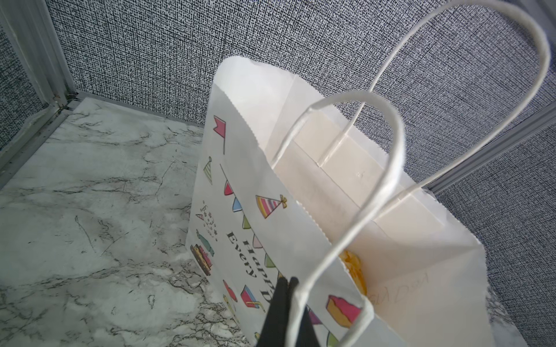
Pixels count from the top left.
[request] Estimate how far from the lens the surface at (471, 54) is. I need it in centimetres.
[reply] 42.3
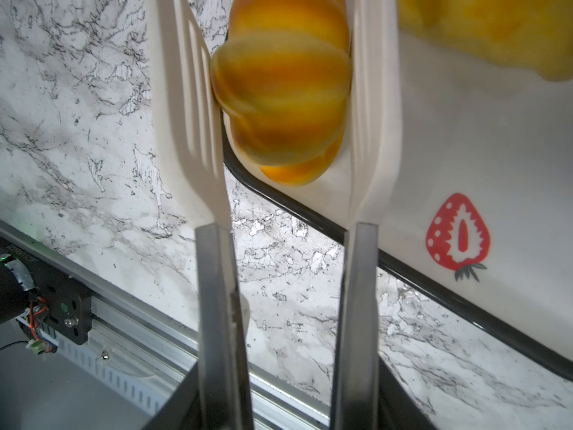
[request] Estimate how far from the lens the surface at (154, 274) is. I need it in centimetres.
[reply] 22.4
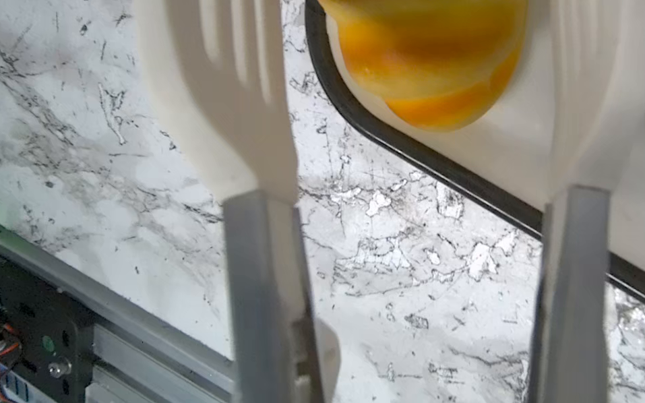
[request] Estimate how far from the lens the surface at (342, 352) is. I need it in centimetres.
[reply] 22.8
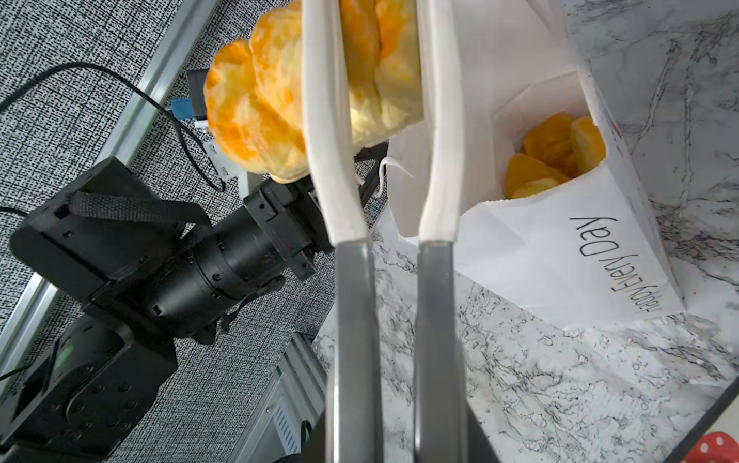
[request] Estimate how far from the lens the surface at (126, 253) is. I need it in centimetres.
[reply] 22.2
